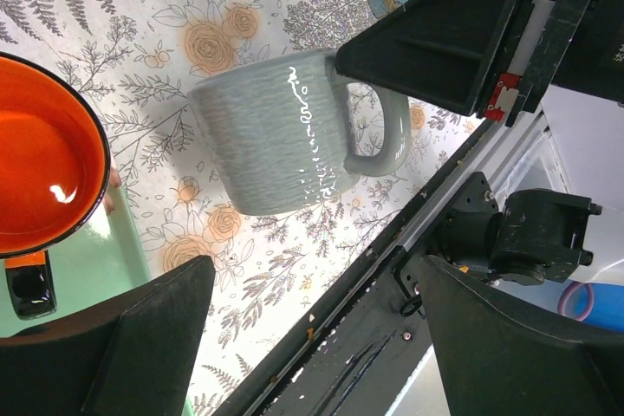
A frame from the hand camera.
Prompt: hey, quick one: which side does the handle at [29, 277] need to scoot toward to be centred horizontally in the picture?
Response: right

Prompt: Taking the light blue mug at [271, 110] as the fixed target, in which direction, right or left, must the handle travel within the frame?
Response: right

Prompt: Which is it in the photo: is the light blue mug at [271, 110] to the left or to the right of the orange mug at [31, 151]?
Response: right

